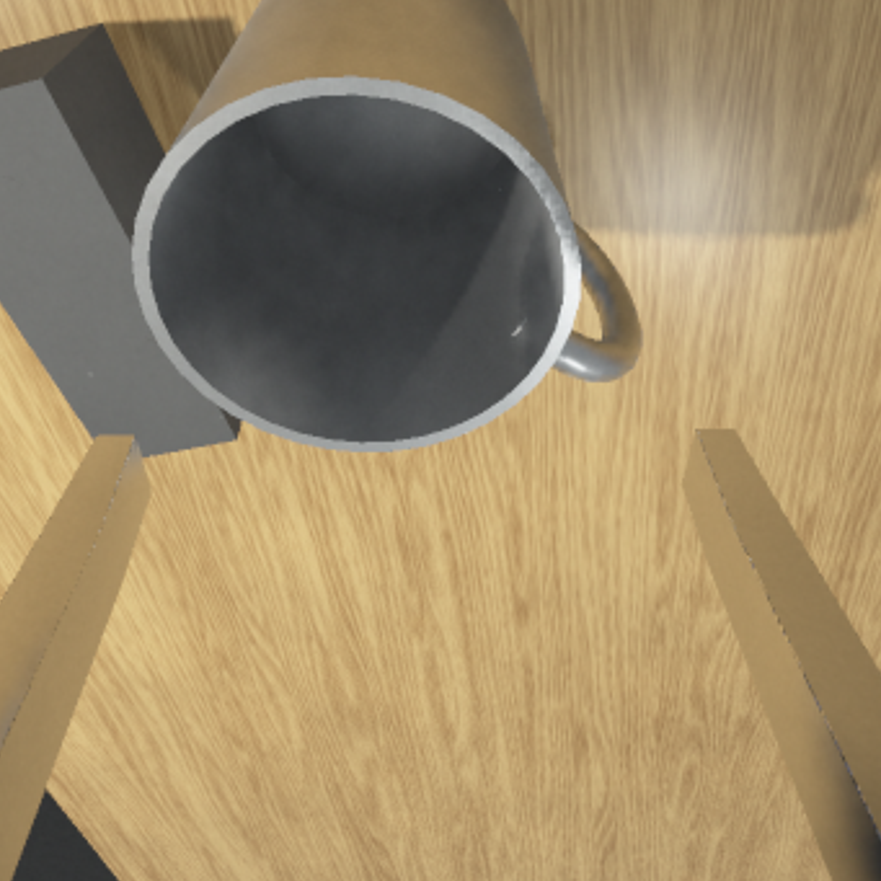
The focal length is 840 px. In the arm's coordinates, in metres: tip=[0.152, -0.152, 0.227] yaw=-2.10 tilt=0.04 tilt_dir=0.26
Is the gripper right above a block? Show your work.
Block: pixel (60, 223)
Going straight down, the gripper lands at: (426, 131)
Gap right in the picture ≈ -0.094 m
Gap up in the picture ≈ -0.009 m
Picture right, in the arm's axes = (cos(yaw), sin(yaw)) = (cos(-2.10), sin(-2.10)) = (-0.505, -0.863)
Picture up, in the arm's axes = (-sin(yaw), cos(yaw)) = (0.863, -0.505)
Move = gap right * picture right + gap up * picture up = -0.094 * (-0.505, -0.863) + (-0.009) * (0.863, -0.505) = (0.040, 0.086) m
New position = tip + move = (0.152, -0.152) + (0.040, 0.086) = (0.192, -0.066) m
Distance to move = sqrt(0.040^2 + 0.086^2) = 0.095 m
Lined up (within 0.02 m)? 0.095 >= 0.02, so no
